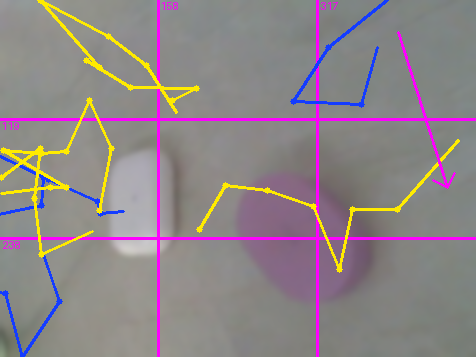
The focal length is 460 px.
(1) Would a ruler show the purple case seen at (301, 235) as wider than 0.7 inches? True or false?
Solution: True.
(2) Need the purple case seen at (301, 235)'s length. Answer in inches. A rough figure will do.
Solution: 2 inches.
